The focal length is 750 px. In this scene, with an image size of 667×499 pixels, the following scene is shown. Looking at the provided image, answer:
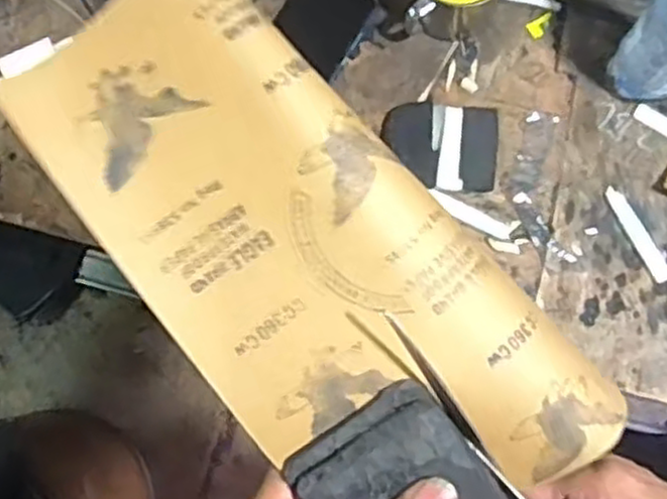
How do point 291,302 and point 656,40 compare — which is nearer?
point 291,302

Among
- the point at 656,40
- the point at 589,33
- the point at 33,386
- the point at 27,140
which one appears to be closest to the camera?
the point at 27,140

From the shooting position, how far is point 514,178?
0.691 metres

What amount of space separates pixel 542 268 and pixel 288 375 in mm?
411

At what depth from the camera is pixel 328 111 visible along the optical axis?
314 mm

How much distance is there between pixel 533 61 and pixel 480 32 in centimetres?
5.7

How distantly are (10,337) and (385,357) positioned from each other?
55.10 inches

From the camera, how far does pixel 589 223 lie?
0.680 m

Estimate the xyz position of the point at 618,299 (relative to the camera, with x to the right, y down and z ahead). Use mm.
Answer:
(254, 45, 670)

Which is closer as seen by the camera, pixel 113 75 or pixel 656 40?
pixel 113 75

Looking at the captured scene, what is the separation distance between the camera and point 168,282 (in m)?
0.316

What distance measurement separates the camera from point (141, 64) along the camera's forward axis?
12.33 inches

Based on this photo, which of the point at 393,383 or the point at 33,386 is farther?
the point at 33,386

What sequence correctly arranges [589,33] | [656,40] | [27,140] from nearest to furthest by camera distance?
1. [27,140]
2. [656,40]
3. [589,33]

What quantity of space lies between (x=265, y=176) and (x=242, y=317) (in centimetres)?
6.0

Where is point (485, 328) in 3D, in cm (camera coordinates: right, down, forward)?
(6.5, 3.4, 32.2)

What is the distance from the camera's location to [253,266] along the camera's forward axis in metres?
0.319

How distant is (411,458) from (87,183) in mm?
175

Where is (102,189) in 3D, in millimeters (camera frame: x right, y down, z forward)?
(-96, -25, 314)

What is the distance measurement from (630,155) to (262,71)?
489 millimetres

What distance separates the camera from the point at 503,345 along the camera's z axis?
32.3 centimetres

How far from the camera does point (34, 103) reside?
30.7 cm

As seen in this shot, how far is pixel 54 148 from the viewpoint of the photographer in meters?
0.310
